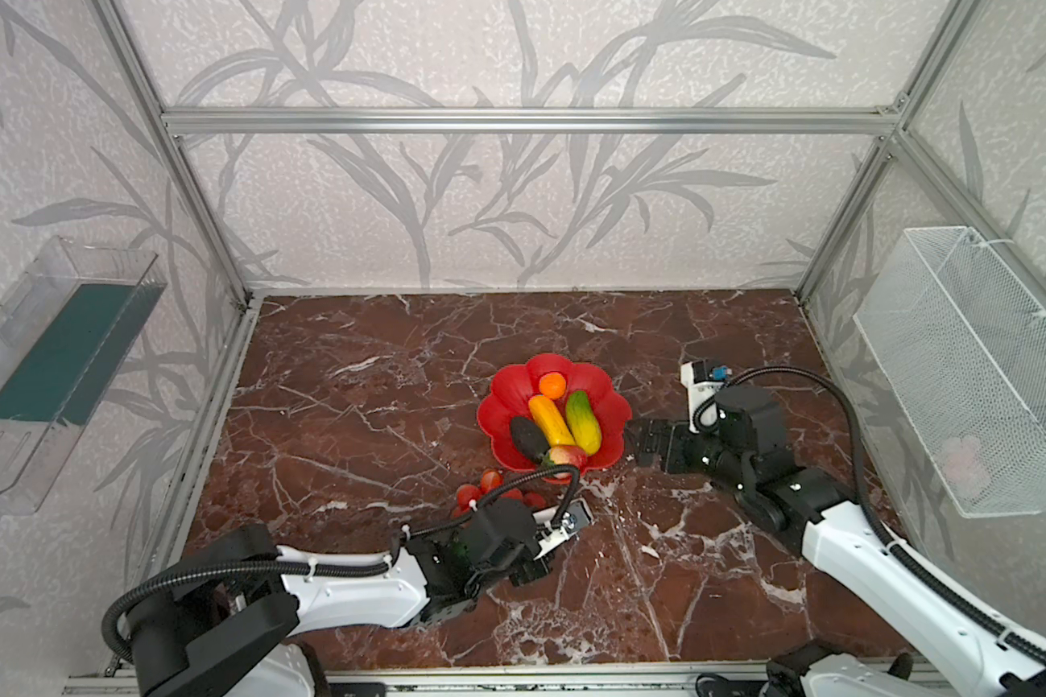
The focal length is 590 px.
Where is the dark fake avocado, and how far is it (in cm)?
(528, 439), 96.9 cm
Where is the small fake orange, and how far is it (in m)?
(552, 385), 1.045 m
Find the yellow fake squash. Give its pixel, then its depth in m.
(556, 430), 0.980 m
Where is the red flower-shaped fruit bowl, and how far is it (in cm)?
(512, 387), 106.2 cm
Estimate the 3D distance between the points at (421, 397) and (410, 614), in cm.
51.4
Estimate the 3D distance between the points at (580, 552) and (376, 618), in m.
0.400
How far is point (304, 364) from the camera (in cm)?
112.6
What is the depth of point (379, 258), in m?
1.212
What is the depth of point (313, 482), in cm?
97.0
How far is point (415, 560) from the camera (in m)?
0.623
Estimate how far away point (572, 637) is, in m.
0.820
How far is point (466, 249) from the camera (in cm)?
119.8
